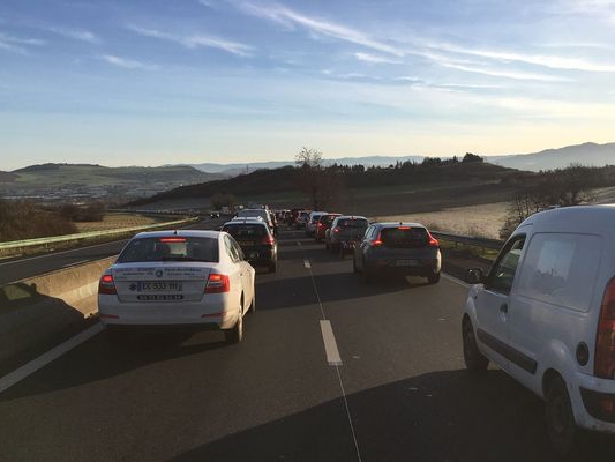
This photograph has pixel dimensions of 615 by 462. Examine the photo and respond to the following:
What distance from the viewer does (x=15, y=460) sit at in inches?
180

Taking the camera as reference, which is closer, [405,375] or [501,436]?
[501,436]

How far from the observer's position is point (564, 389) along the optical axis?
462 cm

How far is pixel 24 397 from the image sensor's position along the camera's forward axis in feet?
20.0

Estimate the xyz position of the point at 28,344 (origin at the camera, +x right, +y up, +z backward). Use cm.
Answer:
(-352, -143, -833)

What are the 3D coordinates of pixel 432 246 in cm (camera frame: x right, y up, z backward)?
(297, -37, -1565)

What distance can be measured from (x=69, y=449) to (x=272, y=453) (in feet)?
4.81

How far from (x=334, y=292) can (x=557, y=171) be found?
3327 cm

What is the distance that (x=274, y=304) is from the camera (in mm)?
12392

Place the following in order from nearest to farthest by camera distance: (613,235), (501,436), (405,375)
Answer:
(613,235) < (501,436) < (405,375)

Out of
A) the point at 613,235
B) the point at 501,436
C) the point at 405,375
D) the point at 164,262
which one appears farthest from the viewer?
the point at 164,262

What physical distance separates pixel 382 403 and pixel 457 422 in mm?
782

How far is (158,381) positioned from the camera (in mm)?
6720

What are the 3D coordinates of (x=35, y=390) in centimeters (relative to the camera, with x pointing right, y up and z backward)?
(-261, -153, -633)

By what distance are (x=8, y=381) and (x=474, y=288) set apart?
4912 millimetres

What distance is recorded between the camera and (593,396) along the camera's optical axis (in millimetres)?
4199

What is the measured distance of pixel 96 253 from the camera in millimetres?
27446

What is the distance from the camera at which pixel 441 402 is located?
19.4 feet

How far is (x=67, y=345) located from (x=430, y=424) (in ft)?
16.9

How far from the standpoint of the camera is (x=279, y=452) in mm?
4706

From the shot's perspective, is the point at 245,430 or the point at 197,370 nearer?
the point at 245,430

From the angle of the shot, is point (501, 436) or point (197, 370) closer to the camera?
point (501, 436)

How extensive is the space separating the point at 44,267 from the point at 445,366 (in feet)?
55.5
